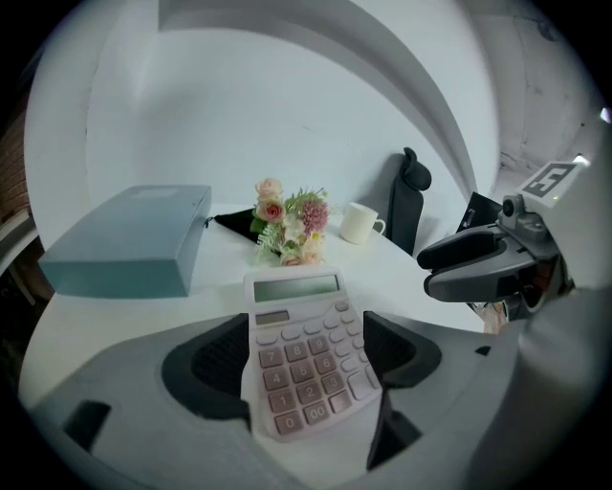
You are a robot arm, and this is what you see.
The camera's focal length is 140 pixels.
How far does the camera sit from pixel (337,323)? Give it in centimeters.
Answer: 13.5 cm
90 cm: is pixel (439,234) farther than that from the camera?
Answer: Yes
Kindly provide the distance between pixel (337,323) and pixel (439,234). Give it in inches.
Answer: 80.0 in
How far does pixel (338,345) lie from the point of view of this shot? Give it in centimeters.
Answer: 11.9 cm
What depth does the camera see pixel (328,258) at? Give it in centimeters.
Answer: 29.0 cm
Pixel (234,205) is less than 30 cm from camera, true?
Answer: No
